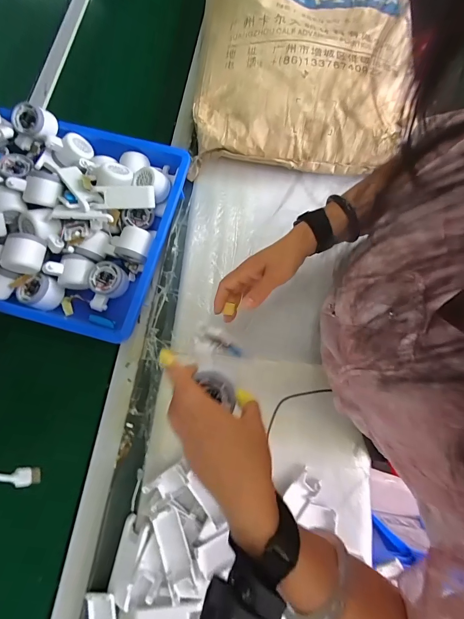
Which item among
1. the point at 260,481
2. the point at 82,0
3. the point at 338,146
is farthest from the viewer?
the point at 82,0

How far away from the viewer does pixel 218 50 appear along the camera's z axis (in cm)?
55.1

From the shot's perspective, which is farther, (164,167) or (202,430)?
(164,167)

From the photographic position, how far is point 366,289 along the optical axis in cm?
35.9

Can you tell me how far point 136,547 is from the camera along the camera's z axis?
53.3 centimetres

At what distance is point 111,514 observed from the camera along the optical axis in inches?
21.35

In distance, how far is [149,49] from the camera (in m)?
1.424

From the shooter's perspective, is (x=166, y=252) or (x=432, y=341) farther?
(x=166, y=252)

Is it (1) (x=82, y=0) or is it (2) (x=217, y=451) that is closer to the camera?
(2) (x=217, y=451)

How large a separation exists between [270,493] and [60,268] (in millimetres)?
463

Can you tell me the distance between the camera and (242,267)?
0.417 meters

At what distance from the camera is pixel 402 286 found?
30.3 centimetres

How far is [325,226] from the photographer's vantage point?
1.347ft

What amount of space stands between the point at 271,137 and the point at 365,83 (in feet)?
0.662

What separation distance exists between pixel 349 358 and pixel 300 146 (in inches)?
16.24

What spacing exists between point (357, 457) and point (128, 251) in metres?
0.502

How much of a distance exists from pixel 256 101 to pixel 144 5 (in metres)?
1.265

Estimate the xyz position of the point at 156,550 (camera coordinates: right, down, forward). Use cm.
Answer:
(-11.0, 33.7, 52.6)

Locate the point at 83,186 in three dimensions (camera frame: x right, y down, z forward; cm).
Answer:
(-25.7, -21.6, 51.1)

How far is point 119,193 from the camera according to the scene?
0.520 meters

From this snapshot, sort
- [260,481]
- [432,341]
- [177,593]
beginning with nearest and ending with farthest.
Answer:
[432,341]
[260,481]
[177,593]

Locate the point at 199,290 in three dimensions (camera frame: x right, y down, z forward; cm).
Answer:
(-6.2, -4.4, 59.6)

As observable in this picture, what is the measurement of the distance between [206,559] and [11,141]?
766 mm
